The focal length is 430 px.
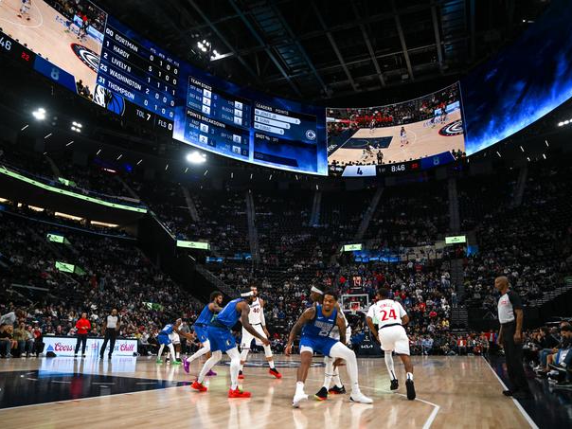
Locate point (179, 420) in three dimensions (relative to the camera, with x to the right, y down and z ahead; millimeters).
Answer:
(-1202, 2328, 4802)

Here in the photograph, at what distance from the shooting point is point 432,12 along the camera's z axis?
1116 inches

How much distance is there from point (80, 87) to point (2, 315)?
472 inches

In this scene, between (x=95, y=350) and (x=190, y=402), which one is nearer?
(x=190, y=402)

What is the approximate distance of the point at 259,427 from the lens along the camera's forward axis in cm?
454

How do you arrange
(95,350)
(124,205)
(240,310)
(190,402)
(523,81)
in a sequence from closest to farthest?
(190,402) < (240,310) < (95,350) < (523,81) < (124,205)

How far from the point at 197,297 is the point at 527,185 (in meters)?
28.1

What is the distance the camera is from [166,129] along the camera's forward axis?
27.0 meters

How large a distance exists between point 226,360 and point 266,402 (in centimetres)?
1297

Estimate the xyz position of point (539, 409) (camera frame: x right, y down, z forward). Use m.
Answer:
(3.50, 2.69, 6.01)

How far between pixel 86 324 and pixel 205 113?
18.6m

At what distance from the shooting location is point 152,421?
4.69m

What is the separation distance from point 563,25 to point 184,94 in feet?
78.3

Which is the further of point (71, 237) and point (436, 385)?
point (71, 237)

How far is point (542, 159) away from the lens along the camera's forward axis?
1437 inches

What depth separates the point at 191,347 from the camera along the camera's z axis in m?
23.5

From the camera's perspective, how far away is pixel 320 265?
35.0 metres

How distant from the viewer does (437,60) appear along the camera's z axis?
35.5 metres

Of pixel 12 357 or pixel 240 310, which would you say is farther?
pixel 12 357

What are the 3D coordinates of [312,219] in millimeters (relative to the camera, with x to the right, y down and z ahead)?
(2602, 457, 41553)

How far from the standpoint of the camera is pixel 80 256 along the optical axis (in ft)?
105

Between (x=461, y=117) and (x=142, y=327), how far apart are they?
27746 millimetres

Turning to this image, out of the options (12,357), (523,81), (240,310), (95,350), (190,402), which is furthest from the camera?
(523,81)
